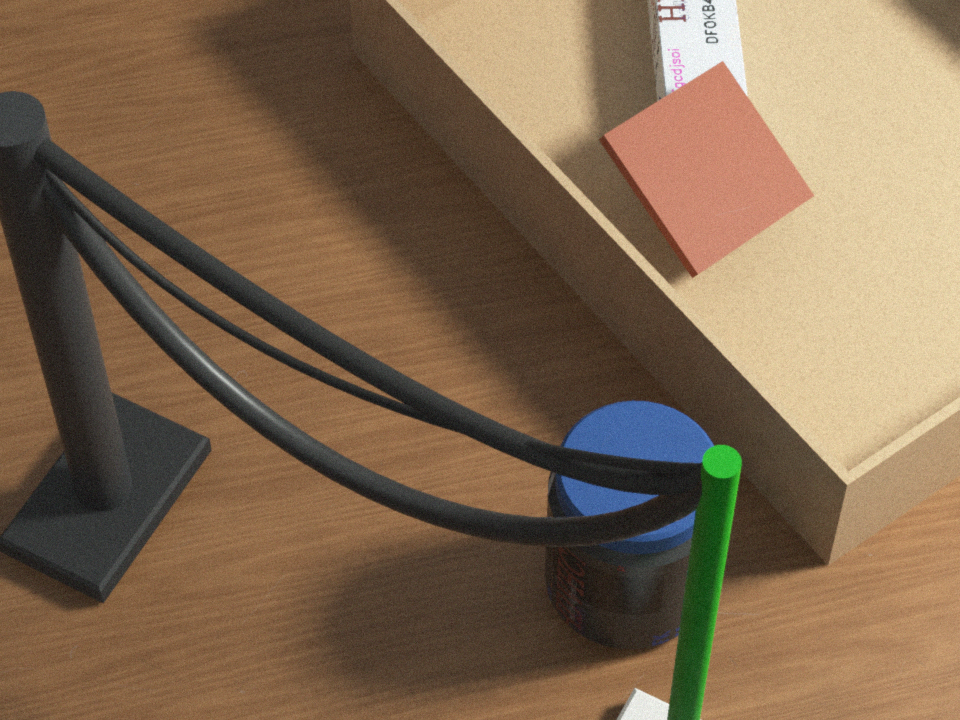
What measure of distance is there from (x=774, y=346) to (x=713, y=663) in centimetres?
18.1

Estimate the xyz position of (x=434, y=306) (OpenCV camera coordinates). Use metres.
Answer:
(-0.023, -0.027, 1.257)

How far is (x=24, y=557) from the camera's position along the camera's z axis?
1.166m

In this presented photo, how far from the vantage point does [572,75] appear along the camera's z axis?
1.339 metres

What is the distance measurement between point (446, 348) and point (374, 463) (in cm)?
7.7

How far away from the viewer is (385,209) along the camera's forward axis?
1292 mm

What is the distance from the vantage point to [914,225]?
128.1 centimetres

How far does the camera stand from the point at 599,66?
52.85 inches

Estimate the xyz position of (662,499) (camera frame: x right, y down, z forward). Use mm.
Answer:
(69, 52, 920)

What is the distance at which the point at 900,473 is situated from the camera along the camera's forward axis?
1144 millimetres

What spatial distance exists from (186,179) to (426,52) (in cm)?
14.8

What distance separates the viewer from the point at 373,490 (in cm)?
103.0

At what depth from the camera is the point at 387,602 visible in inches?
45.76

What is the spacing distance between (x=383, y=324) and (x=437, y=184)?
9.4 centimetres

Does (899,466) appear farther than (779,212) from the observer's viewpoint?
No

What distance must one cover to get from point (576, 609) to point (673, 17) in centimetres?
35.5

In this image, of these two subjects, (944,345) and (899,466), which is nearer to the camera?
(899,466)

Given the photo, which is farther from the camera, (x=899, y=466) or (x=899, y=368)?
(x=899, y=368)

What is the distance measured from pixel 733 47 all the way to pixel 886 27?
0.109 m

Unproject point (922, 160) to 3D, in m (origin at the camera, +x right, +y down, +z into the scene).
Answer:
(0.236, -0.106, 1.305)

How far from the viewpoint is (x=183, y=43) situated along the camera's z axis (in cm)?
135.7
